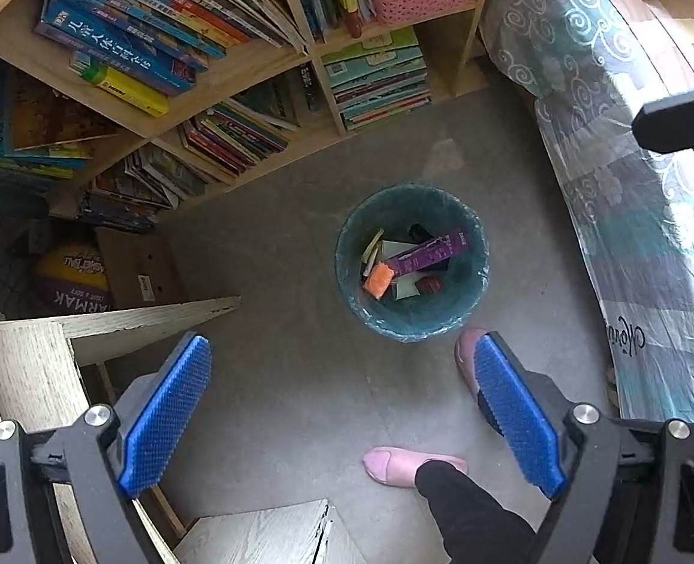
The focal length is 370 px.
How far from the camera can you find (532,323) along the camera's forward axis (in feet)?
2.63

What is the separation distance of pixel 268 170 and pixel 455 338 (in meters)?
0.59

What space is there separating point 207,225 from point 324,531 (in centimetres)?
78.5

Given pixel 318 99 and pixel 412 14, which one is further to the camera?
pixel 318 99

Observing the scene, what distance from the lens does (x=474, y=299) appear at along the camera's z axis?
21.46 inches

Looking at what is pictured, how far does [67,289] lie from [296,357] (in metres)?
0.52

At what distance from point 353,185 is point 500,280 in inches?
16.02

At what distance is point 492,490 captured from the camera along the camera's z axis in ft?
2.64

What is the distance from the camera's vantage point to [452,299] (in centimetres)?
63.1

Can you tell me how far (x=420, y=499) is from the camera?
823 mm

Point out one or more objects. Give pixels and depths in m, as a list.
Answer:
- desk leg [42,368]: 0.254 m
- orange scrap [379,282]: 0.699 m
- teal trash bin [349,255]: 0.620 m
- patterned cover [641,207]: 0.427 m
- cardboard box [138,267]: 0.697 m
- purple box [425,255]: 0.645 m

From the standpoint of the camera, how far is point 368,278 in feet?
2.31

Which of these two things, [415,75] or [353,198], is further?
[353,198]

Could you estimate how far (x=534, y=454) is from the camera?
70mm

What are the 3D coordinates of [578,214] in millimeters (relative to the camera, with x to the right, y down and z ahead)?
(461, -123, 623)

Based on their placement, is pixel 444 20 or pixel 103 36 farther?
pixel 444 20

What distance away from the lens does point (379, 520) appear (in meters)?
0.83

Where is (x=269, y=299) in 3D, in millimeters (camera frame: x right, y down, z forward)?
(-180, 42, 857)
